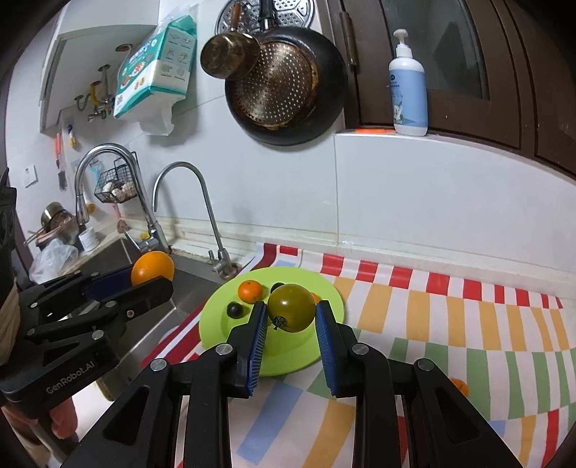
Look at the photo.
**How much further away from here is the surface at <289, 227> than the green tomato at <291, 312>?
A: 60.4 centimetres
B: 11.9 centimetres
C: 20.4 centimetres
D: 35.1 centimetres**
D: 35.1 centimetres

**Determine whether the surface at <230, 418> or the green plate at <216, 324> is closer to the camera.
A: the green plate at <216, 324>
B: the surface at <230, 418>**
B: the surface at <230, 418>

**Of the surface at <214, 251> and the surface at <185, 358>, which one is farther from the camera?
A: the surface at <214, 251>
B: the surface at <185, 358>**
A: the surface at <214, 251>

**From the camera's point of view, is the striped cloth at <450, 324> more than 10 centimetres away?
A: Yes
B: No**
A: Yes

**I want to know how far the surface at <174, 89> is from the camera.
A: 21.8 centimetres
B: 32.0 centimetres**
B: 32.0 centimetres

**Give me the depth of the surface at <378, 311>.
A: 9.7 centimetres
B: 17.6 centimetres
C: 32.0 centimetres**
C: 32.0 centimetres

